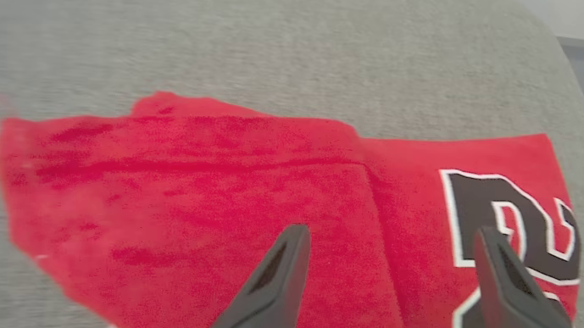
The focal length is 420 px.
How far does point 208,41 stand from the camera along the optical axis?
0.878 feet

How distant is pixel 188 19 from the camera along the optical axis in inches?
10.89

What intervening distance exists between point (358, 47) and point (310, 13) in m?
0.043

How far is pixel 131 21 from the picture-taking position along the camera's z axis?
272 mm

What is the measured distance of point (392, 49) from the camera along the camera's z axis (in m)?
0.282

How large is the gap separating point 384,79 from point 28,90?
0.630ft

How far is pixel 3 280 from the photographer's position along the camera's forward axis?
0.194 metres

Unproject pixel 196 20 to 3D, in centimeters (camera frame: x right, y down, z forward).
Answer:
(-5.8, -8.9, 27.7)

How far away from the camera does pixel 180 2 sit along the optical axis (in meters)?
0.286

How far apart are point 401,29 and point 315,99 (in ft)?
0.333

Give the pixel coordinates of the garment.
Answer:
(319, 258)

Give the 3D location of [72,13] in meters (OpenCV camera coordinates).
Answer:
(-0.125, -0.088, 0.272)

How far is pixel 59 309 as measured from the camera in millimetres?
189

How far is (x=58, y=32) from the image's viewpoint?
0.263 m

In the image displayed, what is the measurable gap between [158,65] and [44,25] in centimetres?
6.9
